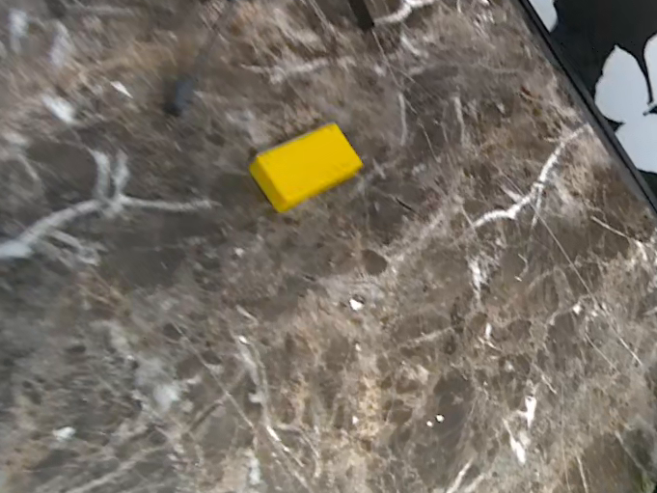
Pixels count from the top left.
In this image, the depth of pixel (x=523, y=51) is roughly 55.2 cm.
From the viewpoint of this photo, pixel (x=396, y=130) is 45.1 cm away.
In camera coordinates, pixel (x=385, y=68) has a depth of 46.9 cm.
